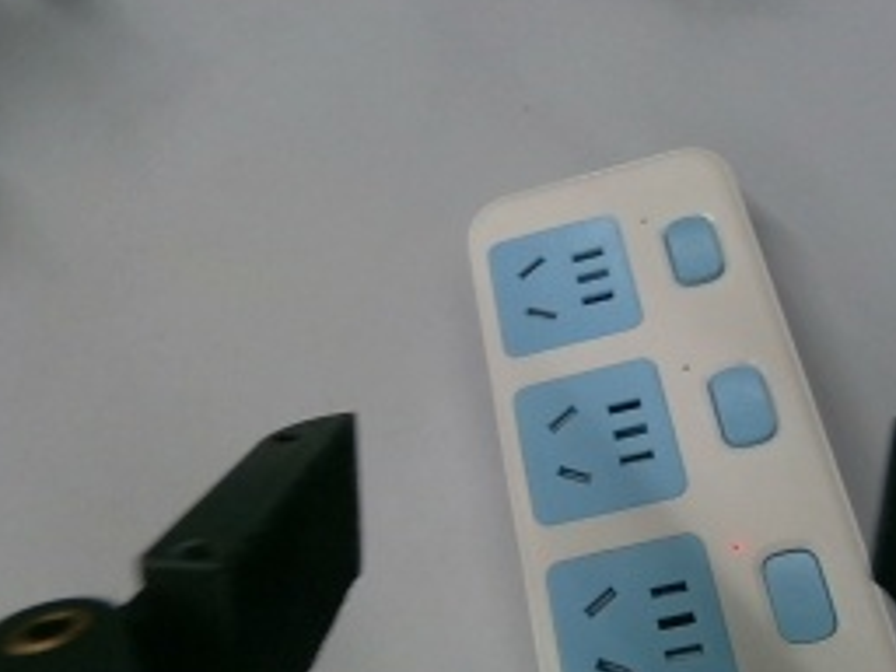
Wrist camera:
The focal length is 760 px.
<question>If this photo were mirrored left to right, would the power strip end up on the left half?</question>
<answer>yes</answer>
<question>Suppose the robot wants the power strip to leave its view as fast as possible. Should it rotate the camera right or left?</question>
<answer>left</answer>
